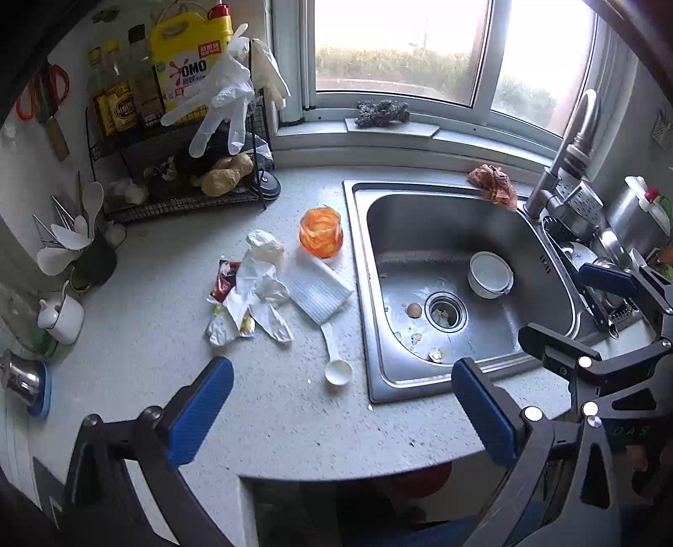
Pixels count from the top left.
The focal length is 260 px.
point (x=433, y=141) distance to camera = 0.480m
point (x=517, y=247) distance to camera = 0.493m
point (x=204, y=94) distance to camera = 0.242m
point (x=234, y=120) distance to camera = 0.278m
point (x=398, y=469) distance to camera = 0.206m
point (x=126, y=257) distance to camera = 0.359m
